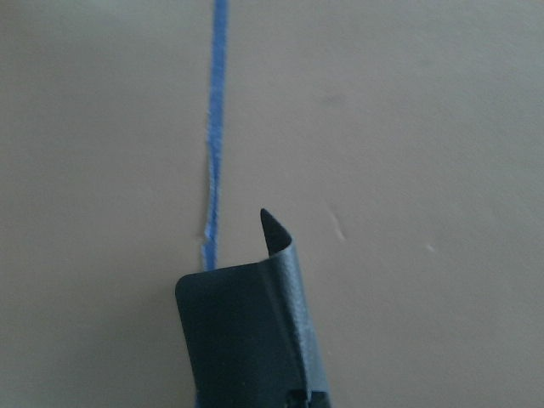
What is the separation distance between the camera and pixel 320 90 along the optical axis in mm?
214

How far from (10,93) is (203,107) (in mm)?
160

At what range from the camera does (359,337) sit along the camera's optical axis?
0.687 ft

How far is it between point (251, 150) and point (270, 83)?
1.53 inches

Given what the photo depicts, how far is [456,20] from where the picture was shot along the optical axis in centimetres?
19.1

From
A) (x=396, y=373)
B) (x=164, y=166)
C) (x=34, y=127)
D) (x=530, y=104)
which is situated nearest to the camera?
(x=530, y=104)

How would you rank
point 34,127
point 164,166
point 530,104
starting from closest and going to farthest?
1. point 530,104
2. point 164,166
3. point 34,127

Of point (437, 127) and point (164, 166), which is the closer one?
point (437, 127)

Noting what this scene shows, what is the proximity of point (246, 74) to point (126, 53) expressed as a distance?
0.087 m

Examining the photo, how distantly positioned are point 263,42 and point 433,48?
3.57 inches

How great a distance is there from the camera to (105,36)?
25.9 centimetres

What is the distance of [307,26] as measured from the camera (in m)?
0.215

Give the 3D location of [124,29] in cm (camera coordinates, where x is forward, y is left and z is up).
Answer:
(25.4, 9.6, 11.2)

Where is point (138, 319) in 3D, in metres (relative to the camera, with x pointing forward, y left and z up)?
(0.255, 0.087, -0.076)

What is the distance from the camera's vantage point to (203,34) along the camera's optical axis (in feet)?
0.774

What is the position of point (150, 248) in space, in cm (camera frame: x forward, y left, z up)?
(25.1, 7.9, -2.9)

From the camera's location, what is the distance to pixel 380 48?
20.3 cm

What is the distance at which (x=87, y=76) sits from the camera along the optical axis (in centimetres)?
26.4

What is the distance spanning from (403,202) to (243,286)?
9.2 centimetres

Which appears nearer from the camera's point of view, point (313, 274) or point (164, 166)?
point (313, 274)

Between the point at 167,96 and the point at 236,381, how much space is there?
16.9 cm

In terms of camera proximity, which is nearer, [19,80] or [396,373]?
[396,373]

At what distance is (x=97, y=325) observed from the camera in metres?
0.266
